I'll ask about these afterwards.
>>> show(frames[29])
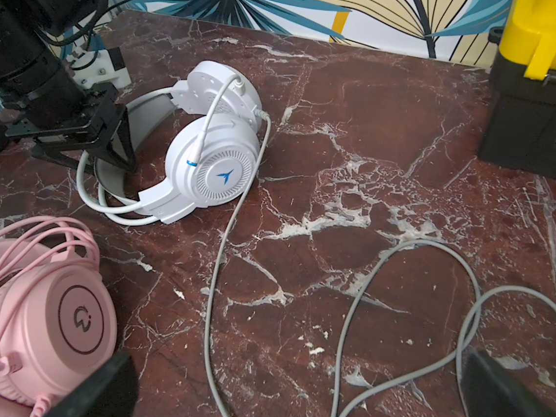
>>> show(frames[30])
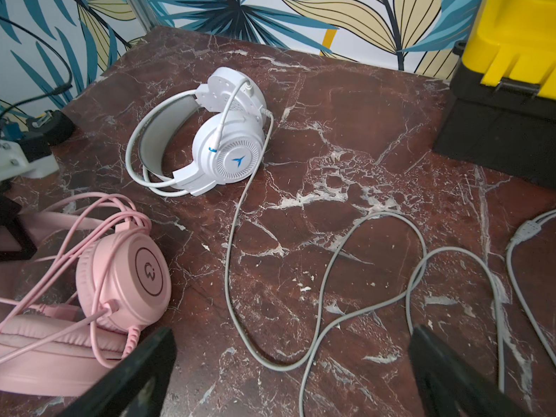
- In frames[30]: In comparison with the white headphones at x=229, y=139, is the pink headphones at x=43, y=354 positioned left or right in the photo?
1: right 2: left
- 2
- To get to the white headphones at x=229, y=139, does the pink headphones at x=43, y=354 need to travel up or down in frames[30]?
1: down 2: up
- 2
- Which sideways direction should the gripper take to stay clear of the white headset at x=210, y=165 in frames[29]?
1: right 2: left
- 1
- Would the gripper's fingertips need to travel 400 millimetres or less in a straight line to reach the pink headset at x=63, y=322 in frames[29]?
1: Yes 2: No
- 1
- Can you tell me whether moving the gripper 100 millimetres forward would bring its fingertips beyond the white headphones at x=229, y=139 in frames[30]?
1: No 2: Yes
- 1
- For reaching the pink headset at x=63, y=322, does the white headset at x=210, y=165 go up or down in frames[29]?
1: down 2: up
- 1
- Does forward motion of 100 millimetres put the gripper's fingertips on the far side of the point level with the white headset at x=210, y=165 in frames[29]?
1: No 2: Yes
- 1
